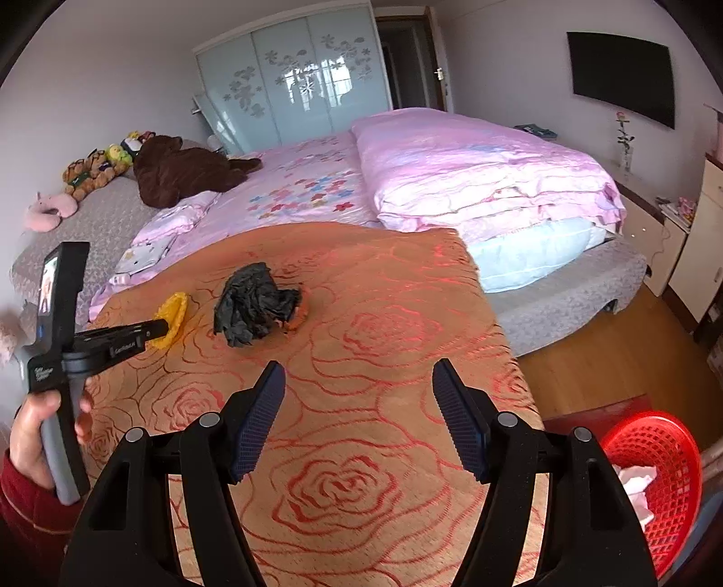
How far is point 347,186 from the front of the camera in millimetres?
891

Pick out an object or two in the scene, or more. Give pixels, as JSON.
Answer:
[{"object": "red basket", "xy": [655, 456]}]

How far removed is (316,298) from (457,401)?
212mm

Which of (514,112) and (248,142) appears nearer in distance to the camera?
(514,112)

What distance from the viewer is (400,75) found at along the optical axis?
9.267 feet

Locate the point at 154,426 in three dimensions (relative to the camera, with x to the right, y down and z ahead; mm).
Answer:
(-189, 119, 184)

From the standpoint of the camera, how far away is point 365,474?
14.9cm

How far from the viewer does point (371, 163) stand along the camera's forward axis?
73.7 centimetres

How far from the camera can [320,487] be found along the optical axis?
0.146 metres

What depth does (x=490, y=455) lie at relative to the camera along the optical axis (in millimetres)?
63

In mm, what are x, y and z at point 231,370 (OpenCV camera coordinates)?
(-115, 66, 226)

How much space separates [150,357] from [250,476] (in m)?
0.199

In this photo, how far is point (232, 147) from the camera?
2950 millimetres

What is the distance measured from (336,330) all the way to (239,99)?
12.161 feet

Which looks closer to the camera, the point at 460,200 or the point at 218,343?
the point at 218,343

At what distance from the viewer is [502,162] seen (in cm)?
58.3

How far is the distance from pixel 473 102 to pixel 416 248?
3600 mm

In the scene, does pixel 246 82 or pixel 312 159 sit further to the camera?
pixel 246 82
